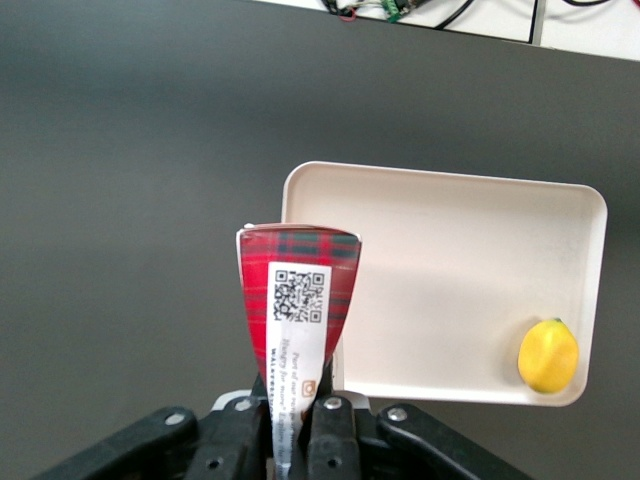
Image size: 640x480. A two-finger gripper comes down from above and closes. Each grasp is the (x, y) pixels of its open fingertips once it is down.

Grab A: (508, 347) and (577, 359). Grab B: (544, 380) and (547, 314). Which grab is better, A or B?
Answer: A

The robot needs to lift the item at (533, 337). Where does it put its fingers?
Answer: [[512, 335], [580, 347]]

